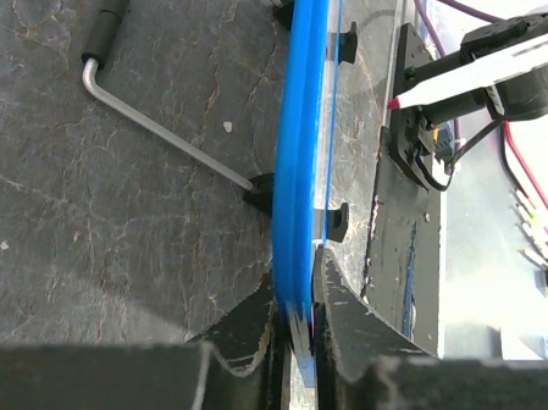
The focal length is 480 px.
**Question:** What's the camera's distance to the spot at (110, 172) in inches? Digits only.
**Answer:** 8.4

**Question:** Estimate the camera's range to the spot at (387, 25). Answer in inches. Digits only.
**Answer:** 19.9

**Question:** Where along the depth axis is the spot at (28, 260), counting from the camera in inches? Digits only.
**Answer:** 7.1

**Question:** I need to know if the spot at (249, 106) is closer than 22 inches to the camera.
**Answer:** yes

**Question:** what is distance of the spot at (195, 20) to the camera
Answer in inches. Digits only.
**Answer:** 10.9

